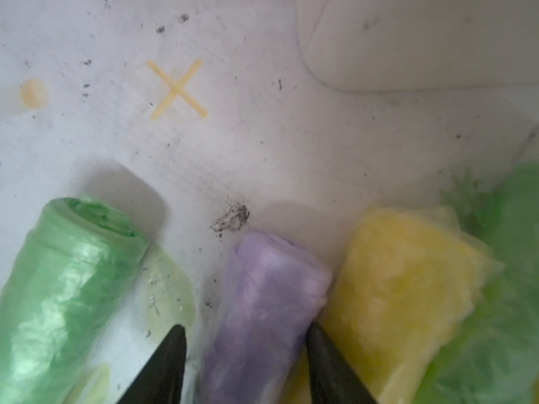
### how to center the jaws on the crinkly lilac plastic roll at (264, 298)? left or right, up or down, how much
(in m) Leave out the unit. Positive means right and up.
[0.006, 0.023]

